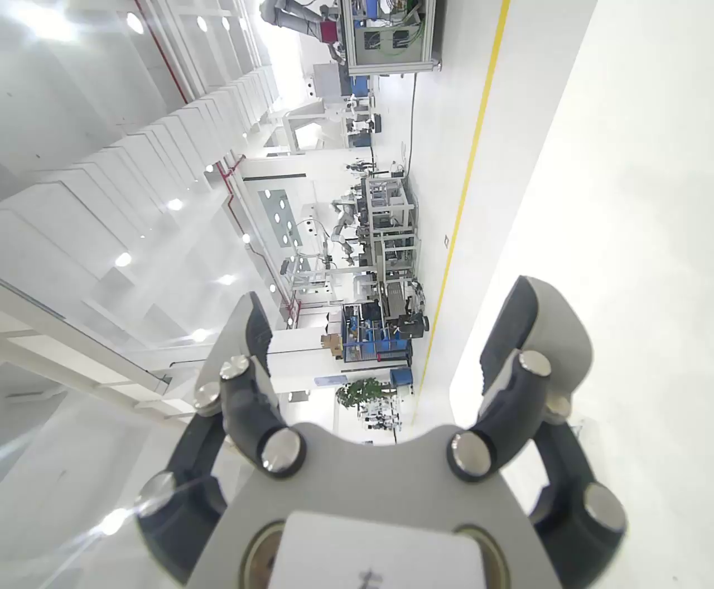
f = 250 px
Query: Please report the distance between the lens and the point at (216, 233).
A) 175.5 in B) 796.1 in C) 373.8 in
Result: A
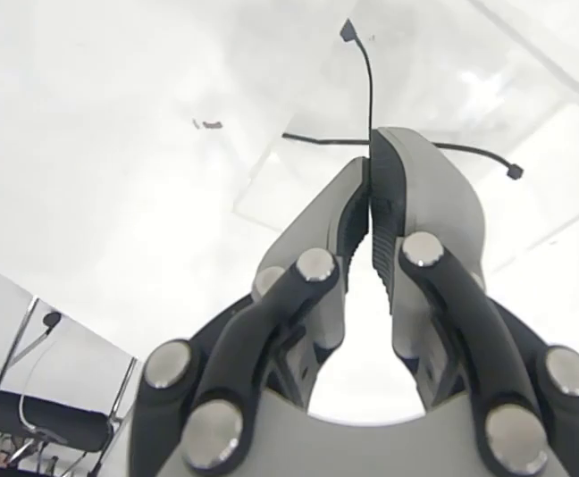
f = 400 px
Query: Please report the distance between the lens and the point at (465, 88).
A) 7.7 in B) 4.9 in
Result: B
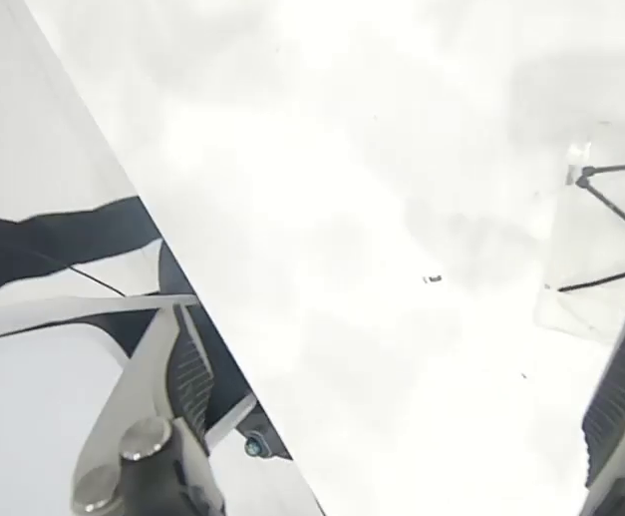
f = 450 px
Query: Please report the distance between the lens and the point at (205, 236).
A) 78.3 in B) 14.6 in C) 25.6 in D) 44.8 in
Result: B
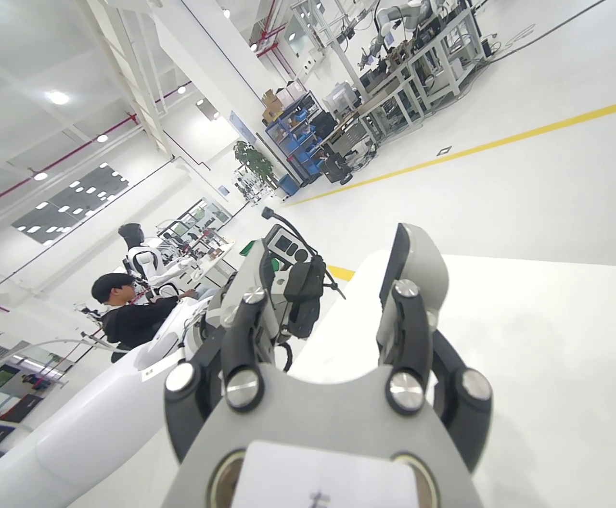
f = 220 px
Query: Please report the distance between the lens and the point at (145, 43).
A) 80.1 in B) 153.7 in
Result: B
